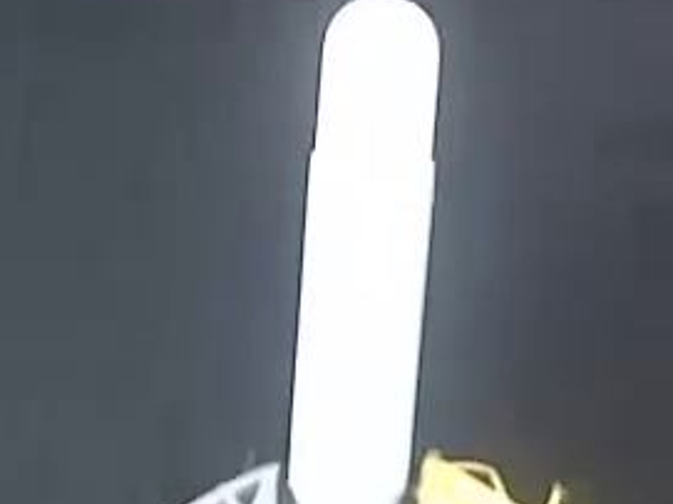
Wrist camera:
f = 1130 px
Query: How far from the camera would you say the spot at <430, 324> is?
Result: I'd estimate 321 mm.
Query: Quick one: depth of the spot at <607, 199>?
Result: 346 mm.
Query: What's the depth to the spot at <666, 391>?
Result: The depth is 321 mm.
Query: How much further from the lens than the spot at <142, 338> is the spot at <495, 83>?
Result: The spot at <495, 83> is farther by 49 mm.
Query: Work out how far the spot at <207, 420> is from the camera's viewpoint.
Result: I'd say 302 mm.
